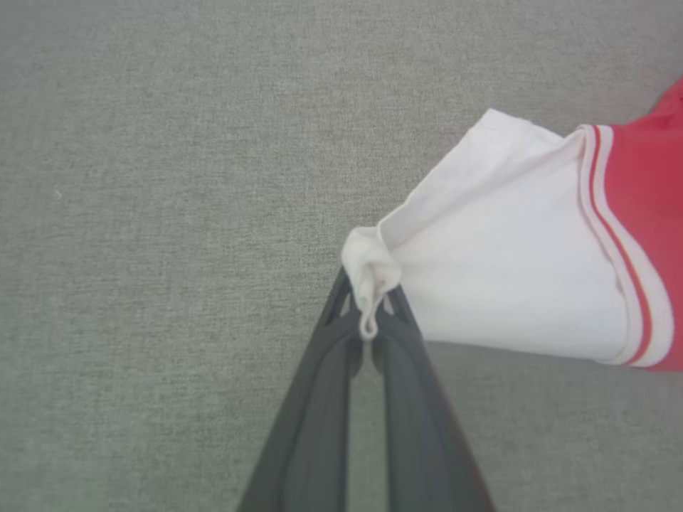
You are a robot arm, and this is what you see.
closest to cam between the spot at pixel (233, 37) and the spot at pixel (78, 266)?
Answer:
the spot at pixel (78, 266)
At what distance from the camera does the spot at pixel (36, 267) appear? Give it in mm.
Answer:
169 millimetres
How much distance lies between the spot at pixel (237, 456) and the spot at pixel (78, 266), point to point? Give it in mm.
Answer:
111 millimetres
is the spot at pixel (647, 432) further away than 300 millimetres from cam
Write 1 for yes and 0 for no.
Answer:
0
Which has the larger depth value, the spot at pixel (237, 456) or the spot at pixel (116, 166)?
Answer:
the spot at pixel (116, 166)
